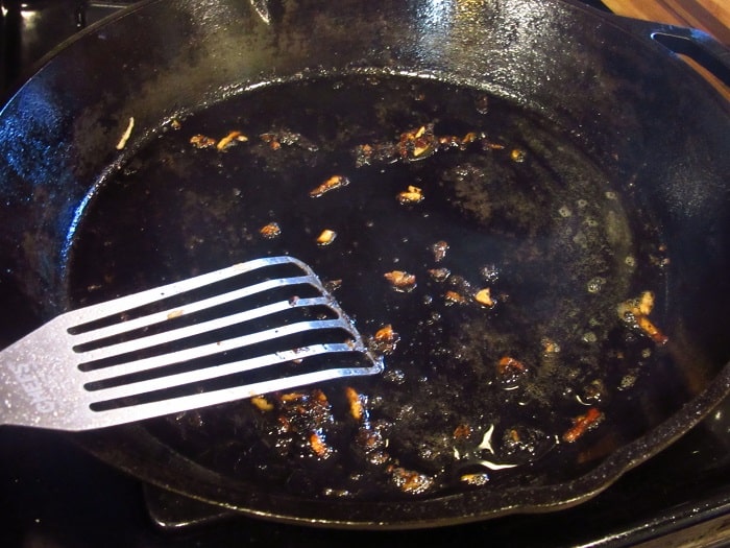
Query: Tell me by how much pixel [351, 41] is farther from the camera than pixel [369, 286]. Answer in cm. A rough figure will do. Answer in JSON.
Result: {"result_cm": 7}
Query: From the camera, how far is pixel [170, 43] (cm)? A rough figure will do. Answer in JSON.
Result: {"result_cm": 40}
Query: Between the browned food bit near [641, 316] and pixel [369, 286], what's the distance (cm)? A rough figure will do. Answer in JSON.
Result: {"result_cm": 9}
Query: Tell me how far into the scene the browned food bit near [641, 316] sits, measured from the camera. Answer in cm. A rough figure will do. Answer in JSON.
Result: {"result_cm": 36}
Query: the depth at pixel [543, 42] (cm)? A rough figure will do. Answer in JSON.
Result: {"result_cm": 42}
